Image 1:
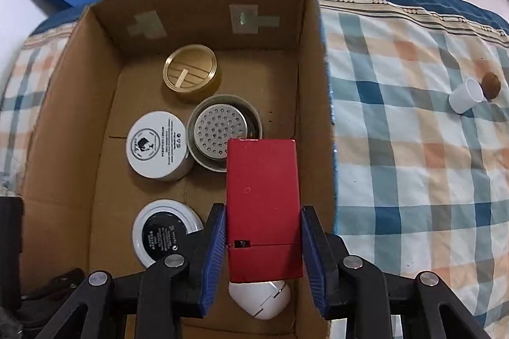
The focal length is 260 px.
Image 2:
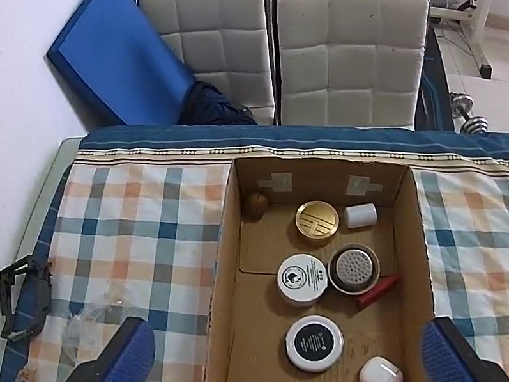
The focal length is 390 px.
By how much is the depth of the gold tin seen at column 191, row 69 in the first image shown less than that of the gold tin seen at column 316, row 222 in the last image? 315 mm
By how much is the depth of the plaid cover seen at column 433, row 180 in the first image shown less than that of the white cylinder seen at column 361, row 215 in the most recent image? 342 mm
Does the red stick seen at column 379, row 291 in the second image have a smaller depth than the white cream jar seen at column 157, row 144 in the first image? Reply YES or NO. NO
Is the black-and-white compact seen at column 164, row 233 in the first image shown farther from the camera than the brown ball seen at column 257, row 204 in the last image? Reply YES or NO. NO
